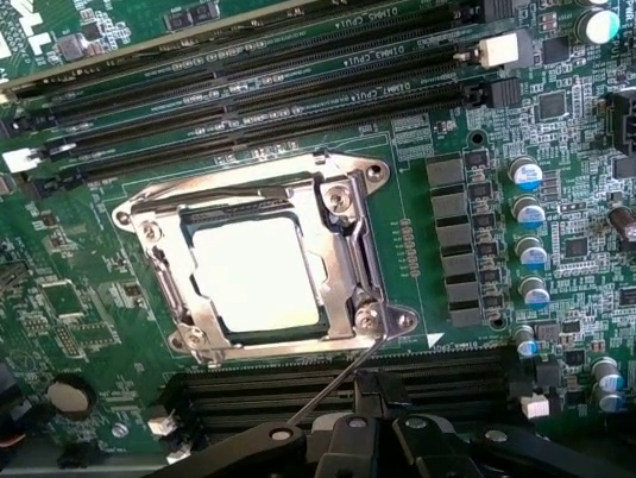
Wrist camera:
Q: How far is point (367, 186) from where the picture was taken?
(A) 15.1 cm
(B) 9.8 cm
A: A
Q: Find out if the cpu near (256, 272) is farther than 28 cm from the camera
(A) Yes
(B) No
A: B
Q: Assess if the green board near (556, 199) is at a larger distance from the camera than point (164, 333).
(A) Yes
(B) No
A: B
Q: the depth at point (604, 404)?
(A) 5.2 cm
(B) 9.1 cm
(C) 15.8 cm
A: C
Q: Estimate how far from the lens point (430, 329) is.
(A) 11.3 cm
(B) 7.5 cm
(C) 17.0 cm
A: C
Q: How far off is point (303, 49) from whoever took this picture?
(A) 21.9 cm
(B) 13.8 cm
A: B
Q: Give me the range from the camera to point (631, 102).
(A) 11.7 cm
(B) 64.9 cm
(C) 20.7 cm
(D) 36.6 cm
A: A
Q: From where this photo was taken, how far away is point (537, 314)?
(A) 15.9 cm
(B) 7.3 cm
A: A
